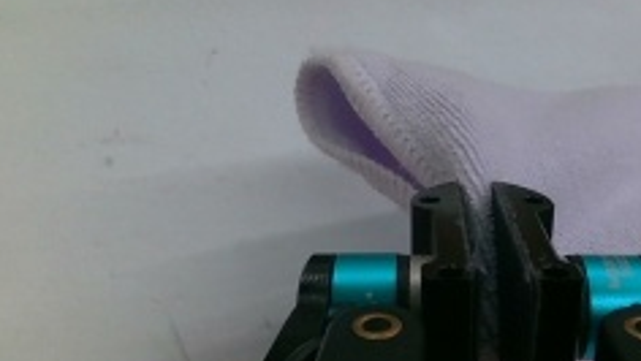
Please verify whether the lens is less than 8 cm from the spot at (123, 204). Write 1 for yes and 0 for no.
0
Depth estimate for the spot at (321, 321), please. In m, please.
0.081 m
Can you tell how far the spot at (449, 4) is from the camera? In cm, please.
28.4 cm
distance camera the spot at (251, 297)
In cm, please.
16.8 cm
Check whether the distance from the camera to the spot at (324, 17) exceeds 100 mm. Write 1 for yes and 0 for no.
1
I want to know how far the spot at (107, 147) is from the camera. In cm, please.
19.3 cm
